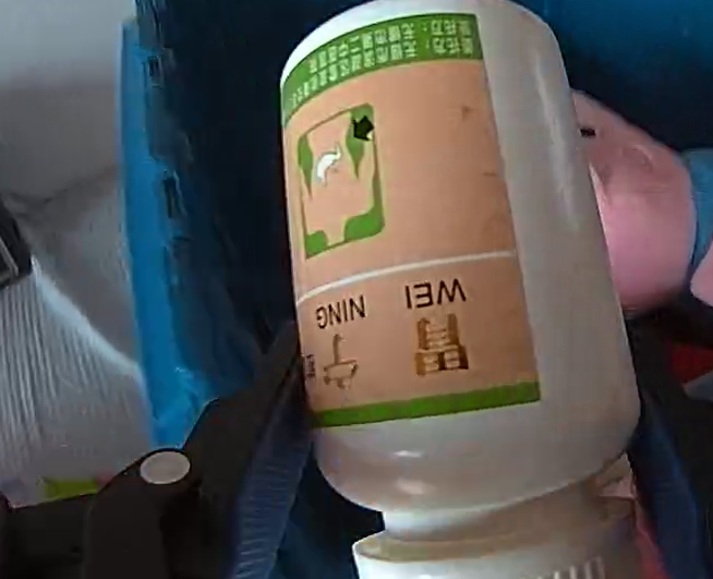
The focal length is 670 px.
**Question:** What depth would a depth sensor at the camera report for the spot at (34, 562) in mm?
**Answer:** 78 millimeters

**Question:** Depth check: which is nearer the camera, the white bed sheet at (28, 390) or the white pill bottle at (454, 216)?
**Answer:** The white pill bottle

**Question:** How much distance separates the camera from the spot at (503, 269) in mm?
**Answer:** 99 millimeters

**Question:** Tell me the distance between the camera and the spot at (526, 487). Use mm.
**Answer:** 94 millimeters

**Question:** Is the spot at (710, 37) less than 200 millimeters away from where the picture was taken?
**Answer:** No

**Question:** In this photo, does the spot at (13, 342) lie less than 1100 millimeters from the point the shot was taken from?
**Answer:** Yes

